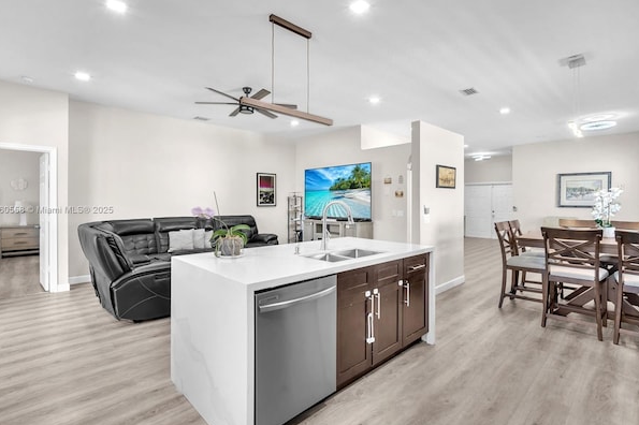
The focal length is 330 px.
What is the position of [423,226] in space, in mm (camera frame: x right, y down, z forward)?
(1391, 194, 4469)

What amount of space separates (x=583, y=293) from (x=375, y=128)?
14.7ft

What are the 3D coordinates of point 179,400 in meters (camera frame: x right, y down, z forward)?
(-0.90, 1.21, 2.15)

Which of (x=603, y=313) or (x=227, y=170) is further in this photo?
(x=227, y=170)

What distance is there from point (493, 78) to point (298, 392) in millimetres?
4005

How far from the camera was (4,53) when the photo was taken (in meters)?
3.36

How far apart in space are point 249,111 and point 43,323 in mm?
3122

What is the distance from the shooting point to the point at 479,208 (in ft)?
36.3

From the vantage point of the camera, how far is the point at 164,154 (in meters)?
5.96

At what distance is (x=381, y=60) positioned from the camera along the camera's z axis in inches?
138

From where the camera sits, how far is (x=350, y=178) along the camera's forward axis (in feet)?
22.1

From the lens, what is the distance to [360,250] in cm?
289

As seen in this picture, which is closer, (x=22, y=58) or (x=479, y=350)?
(x=479, y=350)

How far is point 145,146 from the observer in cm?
574

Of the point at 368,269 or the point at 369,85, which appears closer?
the point at 368,269

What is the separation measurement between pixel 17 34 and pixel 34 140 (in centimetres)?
189

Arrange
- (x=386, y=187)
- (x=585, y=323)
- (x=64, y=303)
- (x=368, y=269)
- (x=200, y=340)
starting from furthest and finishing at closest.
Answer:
(x=386, y=187) > (x=64, y=303) > (x=585, y=323) > (x=368, y=269) > (x=200, y=340)

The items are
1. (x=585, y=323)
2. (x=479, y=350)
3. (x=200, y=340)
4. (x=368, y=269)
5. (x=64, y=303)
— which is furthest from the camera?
(x=64, y=303)

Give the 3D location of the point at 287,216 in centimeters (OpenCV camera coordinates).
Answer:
(-77, 9, 792)

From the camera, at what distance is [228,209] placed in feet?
22.5

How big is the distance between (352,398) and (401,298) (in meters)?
0.85

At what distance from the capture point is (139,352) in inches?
111

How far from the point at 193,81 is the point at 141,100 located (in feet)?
4.51
